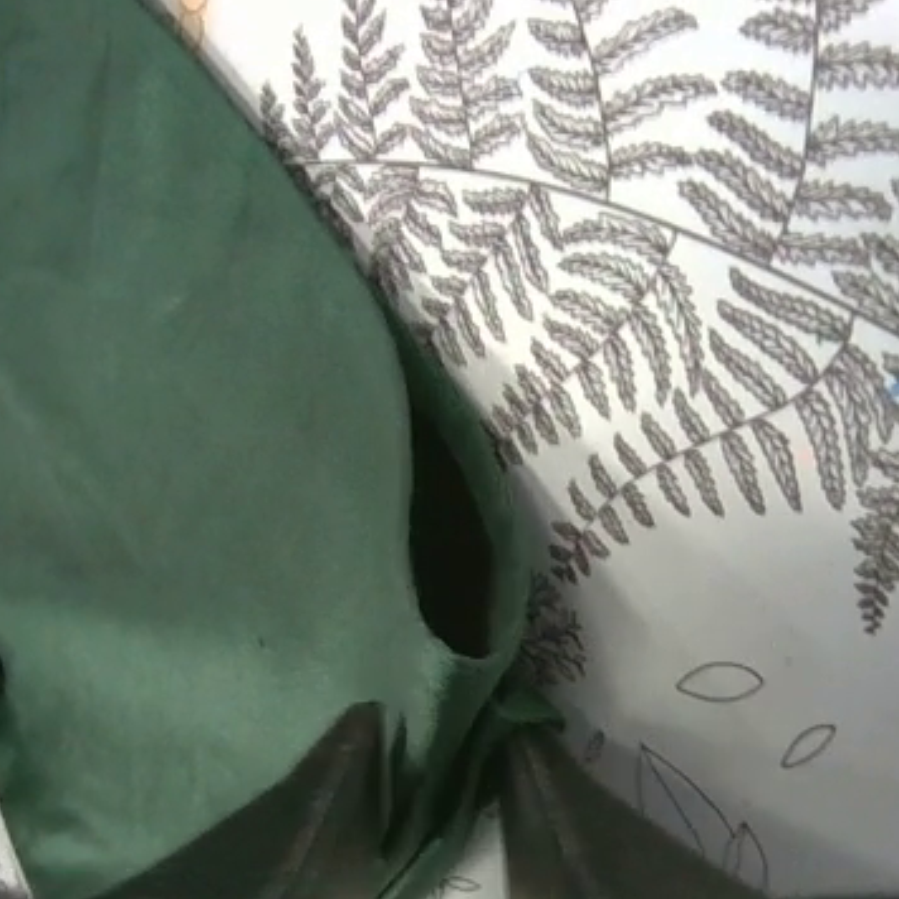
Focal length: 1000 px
Query: In the direction the fingers point, how far is the dark green soft cloth napkin at (178, 478) ahead of the jaws (centimetres)? Roughly is fine. Answer in a sentence.
Result: Measured along the approach axis, the fingertips are short of the dark green soft cloth napkin at (178, 478) by 7 centimetres.
Query: How much do the fingers need to go left or right to get in line with the dark green soft cloth napkin at (178, 478) (centimetres)? Roughly is fine. Answer in a sentence.
Result: The lateral shift required before the jaws line up with the dark green soft cloth napkin at (178, 478) is 6 centimetres left.
